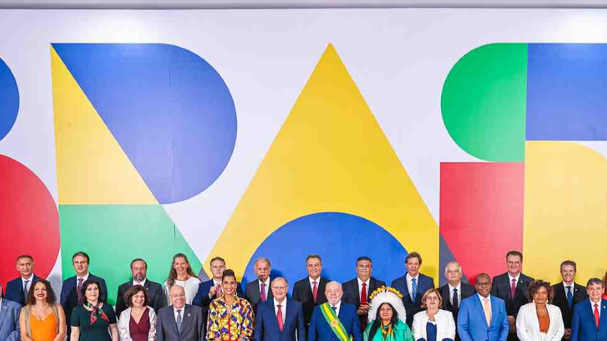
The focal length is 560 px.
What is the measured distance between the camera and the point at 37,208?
6.61 m

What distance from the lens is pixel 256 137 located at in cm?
641

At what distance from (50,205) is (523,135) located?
210 inches

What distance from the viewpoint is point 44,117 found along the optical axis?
659cm

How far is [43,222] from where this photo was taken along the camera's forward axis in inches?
260

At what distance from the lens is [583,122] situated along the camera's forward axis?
236 inches

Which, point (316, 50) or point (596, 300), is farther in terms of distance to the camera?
point (316, 50)

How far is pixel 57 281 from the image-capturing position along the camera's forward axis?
6.66 m

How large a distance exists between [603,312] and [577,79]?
104 inches

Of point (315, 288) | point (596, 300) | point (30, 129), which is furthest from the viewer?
point (30, 129)

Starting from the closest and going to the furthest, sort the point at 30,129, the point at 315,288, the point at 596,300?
the point at 596,300 < the point at 315,288 < the point at 30,129

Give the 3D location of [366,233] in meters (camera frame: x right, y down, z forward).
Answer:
(0.72, 0.71, 6.30)

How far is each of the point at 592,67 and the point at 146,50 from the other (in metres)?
4.90

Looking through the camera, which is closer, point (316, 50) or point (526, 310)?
point (526, 310)

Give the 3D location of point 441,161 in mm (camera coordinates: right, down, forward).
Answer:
(1549, -101, 6189)

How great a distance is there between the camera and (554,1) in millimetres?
5846

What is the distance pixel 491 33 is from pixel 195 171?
142 inches

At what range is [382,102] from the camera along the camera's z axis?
625 centimetres

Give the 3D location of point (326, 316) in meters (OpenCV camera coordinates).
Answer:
(0.21, 1.28, 4.84)

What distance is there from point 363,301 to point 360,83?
2.41 meters

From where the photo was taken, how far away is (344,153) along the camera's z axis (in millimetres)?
6311

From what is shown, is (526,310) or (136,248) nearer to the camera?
(526,310)

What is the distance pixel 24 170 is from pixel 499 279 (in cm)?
529
